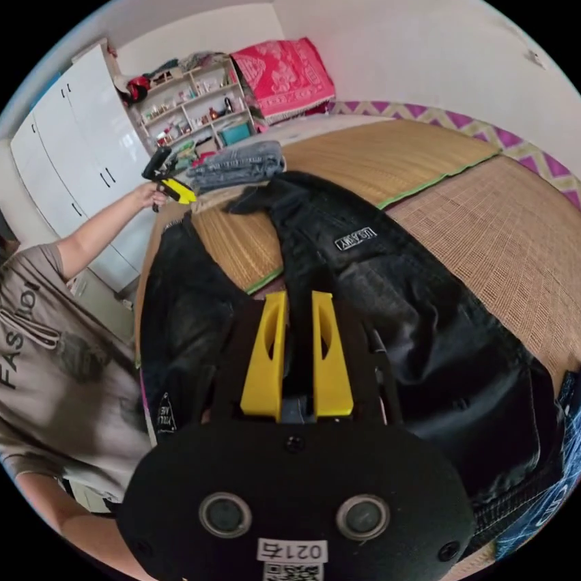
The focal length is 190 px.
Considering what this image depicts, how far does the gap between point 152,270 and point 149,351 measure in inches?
13.39

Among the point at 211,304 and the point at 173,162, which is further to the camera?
the point at 173,162

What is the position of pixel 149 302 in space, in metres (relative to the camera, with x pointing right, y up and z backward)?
(-0.438, -0.036, -0.511)

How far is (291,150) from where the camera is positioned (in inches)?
41.59

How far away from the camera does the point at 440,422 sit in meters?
0.180

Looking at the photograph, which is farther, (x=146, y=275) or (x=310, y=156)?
(x=310, y=156)

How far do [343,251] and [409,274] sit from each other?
155mm

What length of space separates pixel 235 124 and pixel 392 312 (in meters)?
3.005

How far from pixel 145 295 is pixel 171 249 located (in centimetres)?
20.5

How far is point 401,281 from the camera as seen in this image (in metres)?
0.337

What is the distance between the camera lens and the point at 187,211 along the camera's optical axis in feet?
2.751

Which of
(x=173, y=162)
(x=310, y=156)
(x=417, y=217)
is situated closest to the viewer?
(x=417, y=217)

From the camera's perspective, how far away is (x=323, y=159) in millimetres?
818

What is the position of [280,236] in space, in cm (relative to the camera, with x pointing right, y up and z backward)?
(-2.8, 14.4, -50.6)

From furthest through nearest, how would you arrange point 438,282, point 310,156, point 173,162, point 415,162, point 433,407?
point 173,162
point 310,156
point 415,162
point 438,282
point 433,407

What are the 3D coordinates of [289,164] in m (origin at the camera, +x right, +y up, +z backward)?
(-0.010, 0.652, -0.879)

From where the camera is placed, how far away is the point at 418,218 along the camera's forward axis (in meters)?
0.426

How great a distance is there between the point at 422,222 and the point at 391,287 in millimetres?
246

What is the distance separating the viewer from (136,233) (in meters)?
1.978

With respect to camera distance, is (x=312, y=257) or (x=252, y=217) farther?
(x=252, y=217)

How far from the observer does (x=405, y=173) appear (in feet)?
1.884

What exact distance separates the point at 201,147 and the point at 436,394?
311.1 centimetres

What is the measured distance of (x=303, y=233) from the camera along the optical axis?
48.7 centimetres
